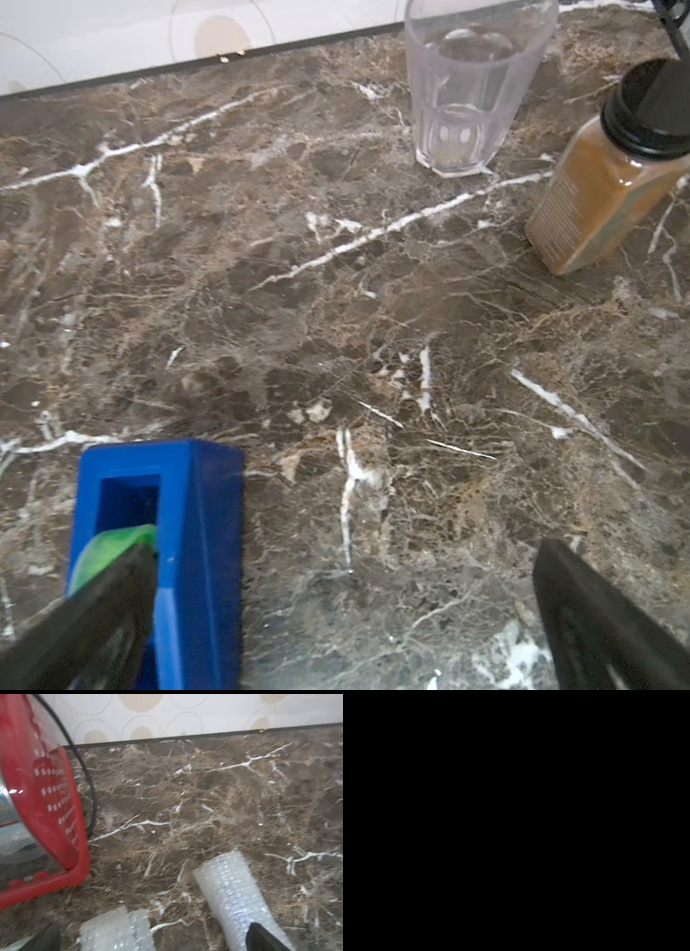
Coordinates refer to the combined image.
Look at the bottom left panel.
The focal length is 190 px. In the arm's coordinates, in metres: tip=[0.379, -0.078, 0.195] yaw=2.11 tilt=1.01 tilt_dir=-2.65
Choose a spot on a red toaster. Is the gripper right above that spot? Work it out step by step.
Red toaster: at (34, 777)
Spot straight below the gripper: (144, 940)
Gap right in the image ~ -0.103 m
Gap up in the image ~ 0.114 m
Image right, in the arm's axes = (cos(yaw), sin(yaw)) = (cos(2.11), sin(2.11)) = (-0.513, 0.858)
Image up, in the arm's axes = (-sin(yaw), cos(yaw)) = (-0.858, -0.513)
Move = gap right * image right + gap up * image up = -0.103 * (-0.513, 0.858) + 0.114 * (-0.858, -0.513) = (-0.045, -0.147) m
Goal = tip + move = (0.379, -0.078) + (-0.045, -0.147) = (0.334, -0.225) m
Length of the move = sqrt((-0.045)**2 + (-0.147)**2) = 0.154 m
Lined up (within 0.02 m)? 0.154 >= 0.02, so no
